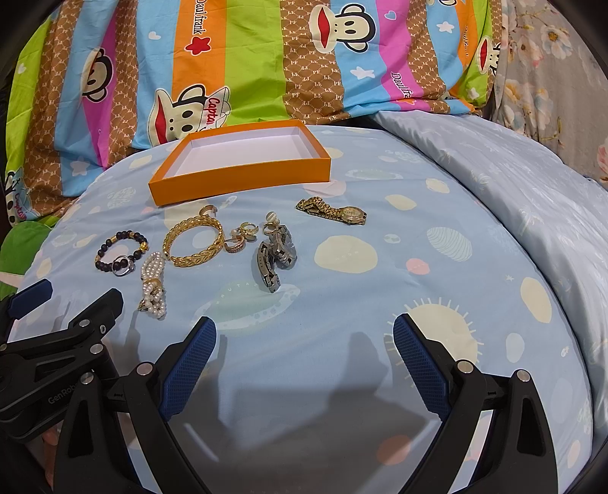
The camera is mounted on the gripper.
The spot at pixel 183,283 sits 0.16 metres from the camera.
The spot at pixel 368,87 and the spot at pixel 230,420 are 0.66 metres apart.
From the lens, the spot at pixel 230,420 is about 0.10 metres away.
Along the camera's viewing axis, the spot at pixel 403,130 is 0.38 metres out.
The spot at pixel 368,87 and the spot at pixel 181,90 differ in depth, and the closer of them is the spot at pixel 181,90.
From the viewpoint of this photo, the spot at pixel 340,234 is 0.20 metres away.
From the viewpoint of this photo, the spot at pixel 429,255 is 0.18 metres away.
